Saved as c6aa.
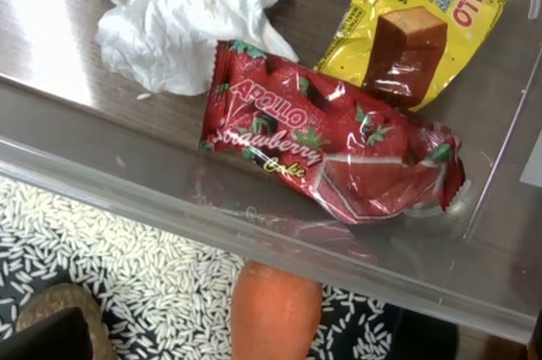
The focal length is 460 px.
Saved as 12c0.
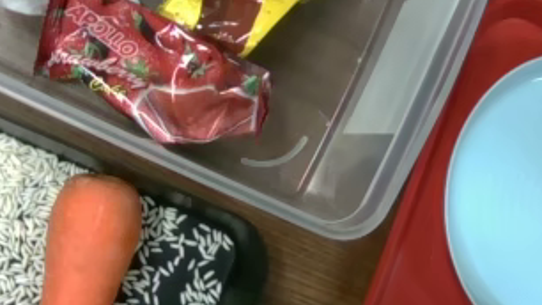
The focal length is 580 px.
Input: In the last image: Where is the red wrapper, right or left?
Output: Left
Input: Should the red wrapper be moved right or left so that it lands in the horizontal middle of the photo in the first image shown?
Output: Left
